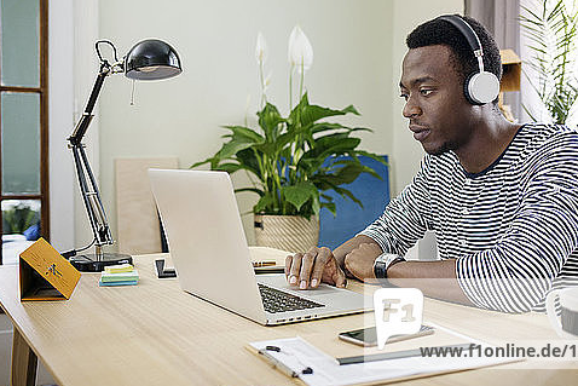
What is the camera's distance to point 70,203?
2.93 m

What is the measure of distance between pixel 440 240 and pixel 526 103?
1561 millimetres

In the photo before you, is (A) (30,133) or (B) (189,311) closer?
(B) (189,311)

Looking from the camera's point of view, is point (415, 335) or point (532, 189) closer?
point (415, 335)

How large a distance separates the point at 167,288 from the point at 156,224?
166 cm

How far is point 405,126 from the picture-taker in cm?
365

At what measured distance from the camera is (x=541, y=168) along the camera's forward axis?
1391 millimetres

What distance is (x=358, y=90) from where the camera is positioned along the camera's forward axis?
3656mm

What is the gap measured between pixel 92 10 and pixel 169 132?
619 mm

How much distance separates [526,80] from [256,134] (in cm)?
120

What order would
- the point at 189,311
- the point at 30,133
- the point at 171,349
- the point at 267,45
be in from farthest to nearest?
the point at 267,45 > the point at 30,133 > the point at 189,311 > the point at 171,349

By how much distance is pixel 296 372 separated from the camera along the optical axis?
33.4 inches

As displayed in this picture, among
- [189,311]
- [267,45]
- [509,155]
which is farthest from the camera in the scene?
[267,45]

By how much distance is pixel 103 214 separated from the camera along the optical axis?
1847mm

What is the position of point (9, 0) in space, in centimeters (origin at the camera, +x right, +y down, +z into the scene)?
(-113, -78, 279)

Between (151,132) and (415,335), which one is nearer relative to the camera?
(415,335)

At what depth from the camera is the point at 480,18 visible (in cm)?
314

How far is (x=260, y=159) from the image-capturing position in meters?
3.03

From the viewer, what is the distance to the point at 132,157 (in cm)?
307

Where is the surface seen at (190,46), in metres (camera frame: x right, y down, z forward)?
(-0.46, -0.68, 3.19)

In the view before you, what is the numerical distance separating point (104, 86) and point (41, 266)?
69.5 inches

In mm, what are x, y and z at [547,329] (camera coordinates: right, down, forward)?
(403, 213, 1078)

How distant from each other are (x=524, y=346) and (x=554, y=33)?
7.14ft
